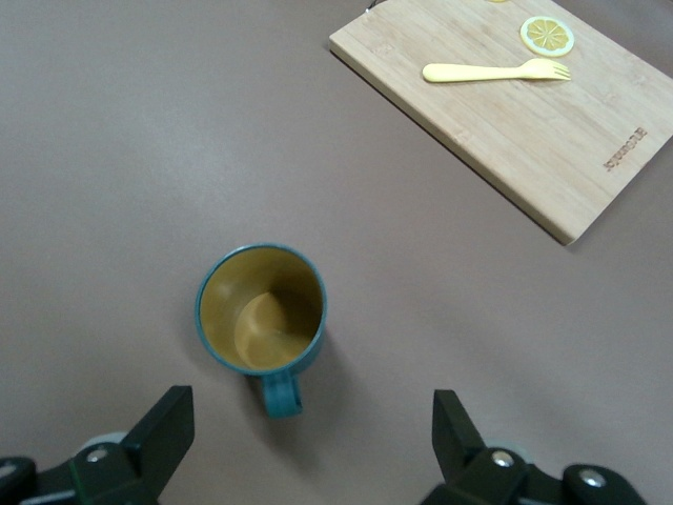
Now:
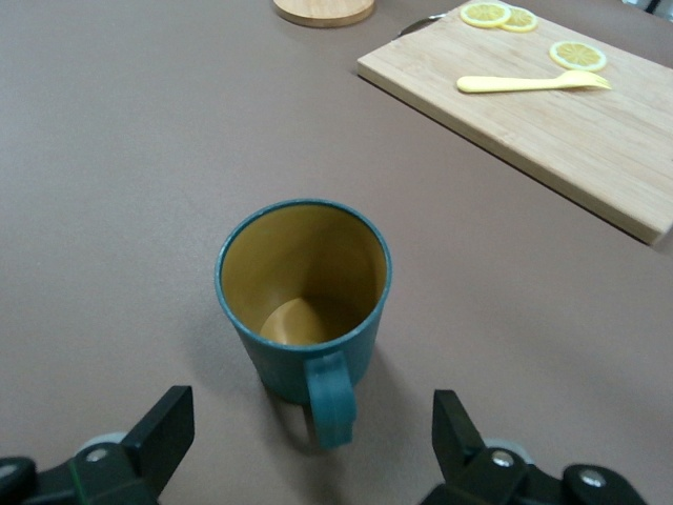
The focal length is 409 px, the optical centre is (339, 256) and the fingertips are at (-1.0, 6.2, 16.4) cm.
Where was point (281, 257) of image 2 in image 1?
[248, 275]
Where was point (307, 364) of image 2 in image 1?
[263, 379]
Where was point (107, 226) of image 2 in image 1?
[100, 217]
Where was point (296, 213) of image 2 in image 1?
[257, 252]
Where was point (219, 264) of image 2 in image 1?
[198, 298]
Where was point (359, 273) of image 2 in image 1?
[311, 287]
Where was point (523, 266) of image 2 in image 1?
[457, 265]
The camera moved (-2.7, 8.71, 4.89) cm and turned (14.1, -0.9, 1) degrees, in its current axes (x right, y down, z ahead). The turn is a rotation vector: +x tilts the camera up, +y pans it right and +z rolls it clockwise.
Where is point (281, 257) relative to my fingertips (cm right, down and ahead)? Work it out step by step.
In image 1: (248, 275)
Lens distortion: small
With the camera's turn undone = (248, 275) rotated by (-14.1, 0.9, -1) degrees = (252, 381)
Disparity in y = 381 − 257 = 124 px
Pixels from centre = 381 − 256 = 125 px
Depth = (focal length × move down − pixels from centre × move ahead) ÷ disparity = (409 × 8.71 − 125 × 4.89) ÷ 124 = (3562.39 − 611.25) ÷ 124 = 2951.14 ÷ 124 = 23.8 cm
Right of the camera = (x − centre x) × depth ÷ focal length = (281 − 339) × 23.8 ÷ 409 = -3.4 cm
Down from the camera = (y − centre y) × depth ÷ focal length = (257 − 256) × 23.8 ÷ 409 = 0.1 cm
Offset = (right, down, depth) − fingertips = (-3.4, 0.1, 23.8) − (-1.0, 6.2, 16.4) = (-2.4, -6.1, 7.4) cm
Between the fingers? no
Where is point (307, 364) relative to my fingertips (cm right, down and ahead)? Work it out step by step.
In image 1: (263, 379)
Lens distortion: small
With the camera's turn undone = (263, 379) rotated by (-14.1, 0.9, -1) degrees = (265, 501)
Disparity in y = 501 − 364 = 137 px
Pixels from centre = 501 − 256 = 245 px
Depth = (focal length × move down − pixels from centre × move ahead) ÷ disparity = (409 × 8.71 − 245 × 4.89) ÷ 137 = (3562.39 − 1198.05) ÷ 137 = 2364.34 ÷ 137 = 17.3 cm
Right of the camera = (x − centre x) × depth ÷ focal length = (307 − 339) × 17.3 ÷ 409 = -1.4 cm
Down from the camera = (y − centre y) × depth ÷ focal length = (364 − 256) × 17.3 ÷ 409 = 4.6 cm
Offset = (right, down, depth) − fingertips = (-1.4, 4.6, 17.3) − (-1.0, 6.2, 16.4) = (-0.4, -1.6, 0.9) cm
Between the fingers? maybe
